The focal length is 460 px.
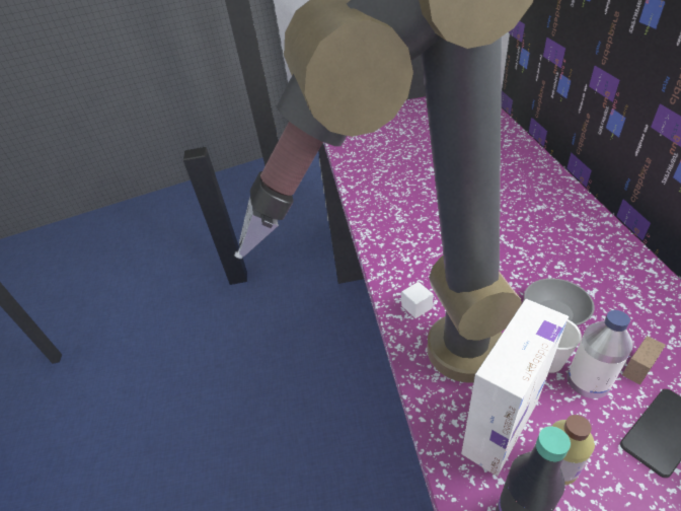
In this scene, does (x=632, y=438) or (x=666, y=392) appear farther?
(x=666, y=392)

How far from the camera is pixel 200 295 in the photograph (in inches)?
88.05

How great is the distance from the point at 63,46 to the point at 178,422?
6.539 feet

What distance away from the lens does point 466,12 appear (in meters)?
0.396

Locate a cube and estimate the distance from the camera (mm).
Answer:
(417,299), 879 mm

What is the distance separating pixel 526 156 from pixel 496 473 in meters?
0.929

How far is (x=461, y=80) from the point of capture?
1.497 ft

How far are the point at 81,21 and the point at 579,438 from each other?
109.77 inches

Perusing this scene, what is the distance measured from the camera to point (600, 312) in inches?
34.07

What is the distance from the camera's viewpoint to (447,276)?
0.688 meters

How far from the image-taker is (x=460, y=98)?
1.539 feet

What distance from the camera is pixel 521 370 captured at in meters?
0.547

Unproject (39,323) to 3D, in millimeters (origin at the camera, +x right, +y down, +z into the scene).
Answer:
(-1450, 331, 2201)

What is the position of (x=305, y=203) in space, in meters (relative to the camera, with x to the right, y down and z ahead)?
(-0.207, -0.308, 2.740)

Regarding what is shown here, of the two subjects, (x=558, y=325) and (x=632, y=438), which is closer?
(x=558, y=325)

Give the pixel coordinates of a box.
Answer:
(644,360)

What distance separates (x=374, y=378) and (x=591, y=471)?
3.828 ft

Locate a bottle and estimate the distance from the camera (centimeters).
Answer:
(533, 488), 49.8 centimeters

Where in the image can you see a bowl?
(561, 298)

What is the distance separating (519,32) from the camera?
148.1 cm
